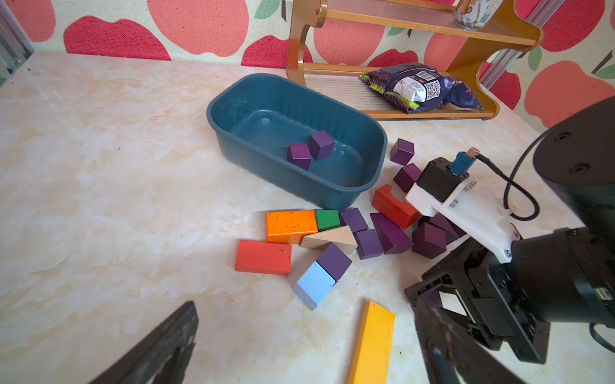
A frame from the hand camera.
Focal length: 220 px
Give the depth of the light-blue block at (314, 284) relative to the camera.
A) 695 mm
B) 217 mm
C) 389 mm
B) 217 mm
Give me the range from the camera to the red slab.
A) 138 mm
B) 81 mm
C) 237 mm
C) 237 mm
For this image, determine the depth of the tan wedge.
A) 250 mm
B) 78 mm
C) 140 mm
A) 250 mm
How far does the tan wedge at (330, 237) sit from the light-blue block at (314, 284)?
A) 6 mm
B) 12 mm
C) 25 mm
D) 53 mm
D) 53 mm
Give the depth of the orange block at (291, 226) relative to the camera.
A) 527 mm
B) 1114 mm
C) 250 mm
D) 2354 mm
C) 250 mm
depth of the yellow bar
A) 211 mm
B) 439 mm
A) 211 mm
